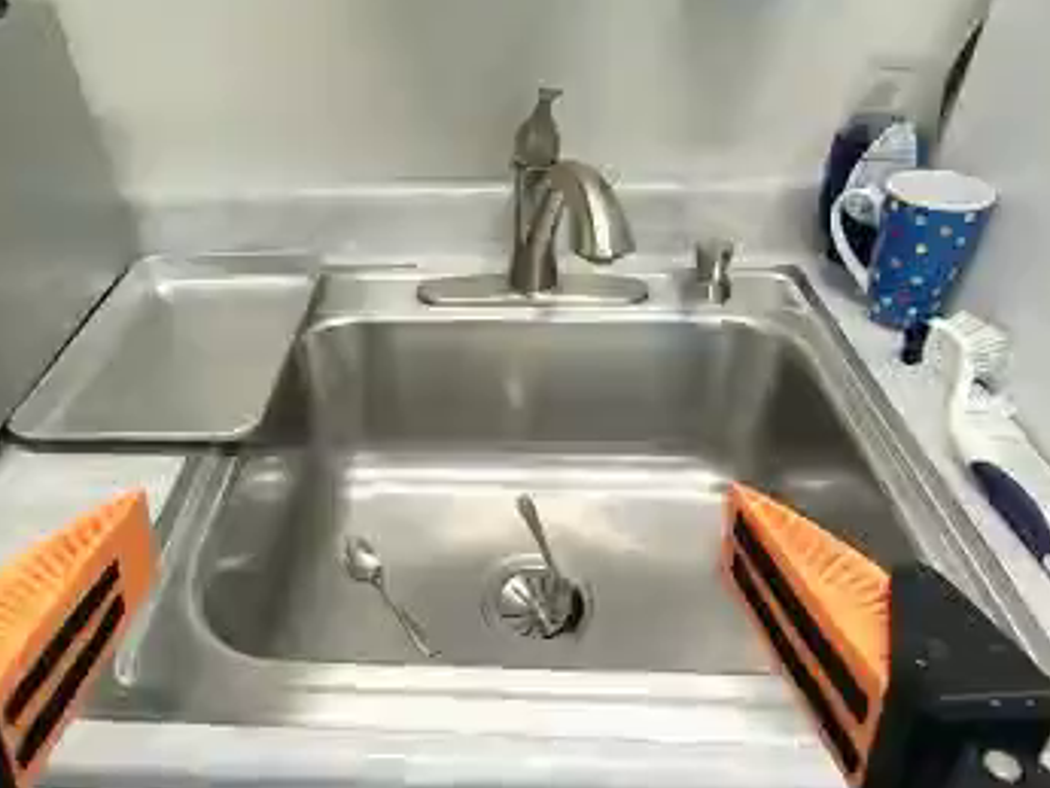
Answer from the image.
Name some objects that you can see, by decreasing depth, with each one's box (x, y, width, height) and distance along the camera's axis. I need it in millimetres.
1. metal spoon: [341, 535, 94, 125], 782 mm
2. metal tray: [9, 256, 311, 188], 763 mm
3. dish soap bottle: [816, 64, 112, 198], 714 mm
4. metal faucet: [420, 88, 228, 219], 697 mm
5. blue polka dot mug: [831, 170, 167, 159], 654 mm

